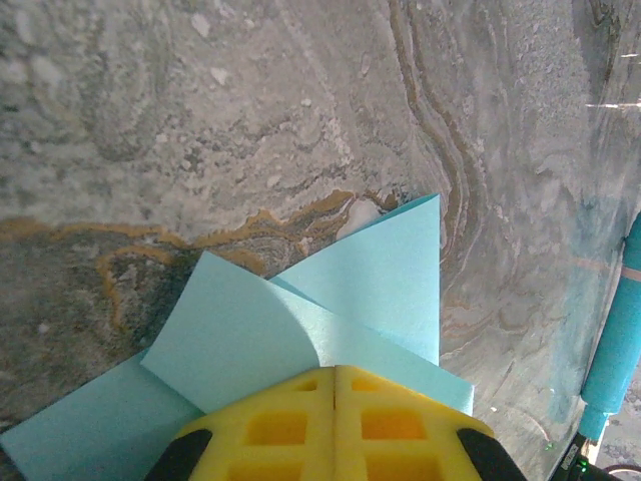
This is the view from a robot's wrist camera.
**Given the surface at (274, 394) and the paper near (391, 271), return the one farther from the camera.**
paper near (391, 271)

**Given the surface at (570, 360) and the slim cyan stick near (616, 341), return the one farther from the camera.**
slim cyan stick near (616, 341)

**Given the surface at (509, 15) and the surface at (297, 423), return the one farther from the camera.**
surface at (509, 15)

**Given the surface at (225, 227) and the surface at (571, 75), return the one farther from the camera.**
surface at (571, 75)

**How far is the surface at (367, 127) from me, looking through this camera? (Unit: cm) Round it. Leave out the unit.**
8

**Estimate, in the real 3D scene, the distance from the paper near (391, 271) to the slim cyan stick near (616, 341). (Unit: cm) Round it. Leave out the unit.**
38

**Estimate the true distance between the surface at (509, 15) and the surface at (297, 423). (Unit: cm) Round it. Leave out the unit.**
13

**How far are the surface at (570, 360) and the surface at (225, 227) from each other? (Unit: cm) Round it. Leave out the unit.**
34

